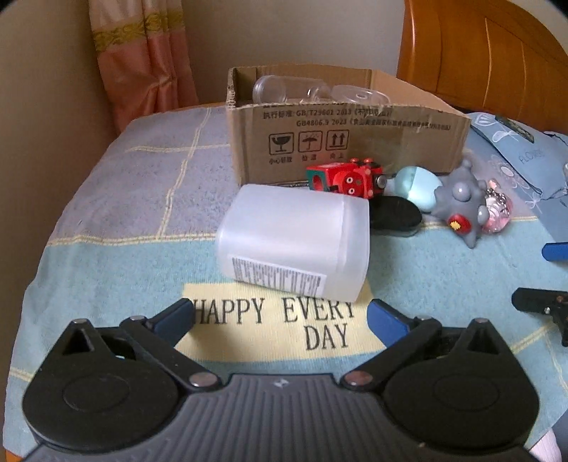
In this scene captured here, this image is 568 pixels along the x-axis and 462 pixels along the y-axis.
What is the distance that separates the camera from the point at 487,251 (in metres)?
0.183

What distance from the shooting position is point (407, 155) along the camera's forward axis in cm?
23.2

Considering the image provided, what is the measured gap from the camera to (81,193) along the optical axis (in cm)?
22.7

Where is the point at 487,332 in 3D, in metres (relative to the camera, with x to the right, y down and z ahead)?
(0.077, 0.035, 0.072)

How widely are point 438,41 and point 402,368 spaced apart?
0.957 meters

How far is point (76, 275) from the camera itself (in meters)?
0.160

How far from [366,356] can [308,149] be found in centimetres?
16.4

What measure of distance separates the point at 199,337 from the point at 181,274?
0.049m

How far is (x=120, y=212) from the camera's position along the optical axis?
0.209 metres

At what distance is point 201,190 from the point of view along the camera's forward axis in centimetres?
23.1

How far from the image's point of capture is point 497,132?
0.560m

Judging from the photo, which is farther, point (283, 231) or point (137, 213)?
point (137, 213)

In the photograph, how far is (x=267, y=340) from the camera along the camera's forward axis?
140 mm

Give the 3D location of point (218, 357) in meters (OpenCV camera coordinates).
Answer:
(-0.034, 0.065, 0.131)

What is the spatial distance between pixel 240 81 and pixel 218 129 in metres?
0.110

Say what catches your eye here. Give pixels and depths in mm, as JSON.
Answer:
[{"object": "red toy block", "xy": [346, 178], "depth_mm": 182}, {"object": "cardboard box", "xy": [341, 139], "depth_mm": 210}, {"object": "pink keychain bottle", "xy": [499, 206], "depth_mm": 184}, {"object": "curtain", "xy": [142, 53], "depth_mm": 436}, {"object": "frosted white plastic jar", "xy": [295, 242], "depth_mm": 137}, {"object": "black lid", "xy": [394, 213], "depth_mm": 197}]

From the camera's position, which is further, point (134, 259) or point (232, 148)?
point (232, 148)

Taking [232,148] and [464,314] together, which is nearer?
[464,314]
